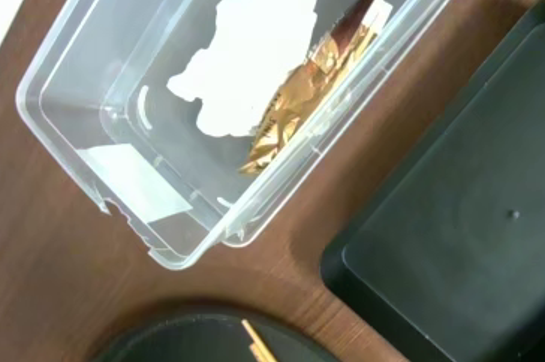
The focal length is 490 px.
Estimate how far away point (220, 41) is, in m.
0.362
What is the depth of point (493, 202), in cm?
38.7
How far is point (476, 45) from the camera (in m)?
0.373
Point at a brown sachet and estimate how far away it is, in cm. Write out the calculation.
Pixel: (321, 72)
Edge pixels: (248, 155), (383, 0)
Size in the image = sqrt((383 - 248)^2 + (155 - 0)^2) = 206 px
Physical size ≈ 15.6 cm
Depth = focal length * physical size / size in the image = 490 * 15.6 / 206 = 37.1 cm
